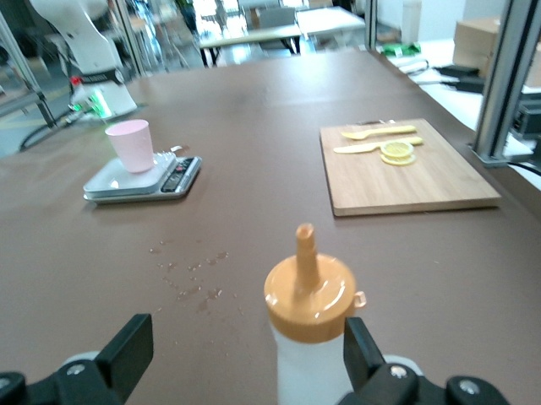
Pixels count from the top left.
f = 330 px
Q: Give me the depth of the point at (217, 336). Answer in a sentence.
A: Its depth is about 35.2 centimeters.
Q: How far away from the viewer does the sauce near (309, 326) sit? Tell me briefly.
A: Around 17.1 centimeters.
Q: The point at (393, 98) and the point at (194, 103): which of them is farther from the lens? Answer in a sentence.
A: The point at (194, 103) is the farther one.
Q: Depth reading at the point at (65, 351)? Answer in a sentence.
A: That's 35.9 centimeters.
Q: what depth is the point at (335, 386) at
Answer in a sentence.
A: I'd estimate 20.9 centimeters.
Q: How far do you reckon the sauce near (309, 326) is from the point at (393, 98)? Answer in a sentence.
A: The distance is about 90.5 centimeters.
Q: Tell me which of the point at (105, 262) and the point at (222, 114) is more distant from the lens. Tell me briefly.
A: The point at (222, 114), I'd say.
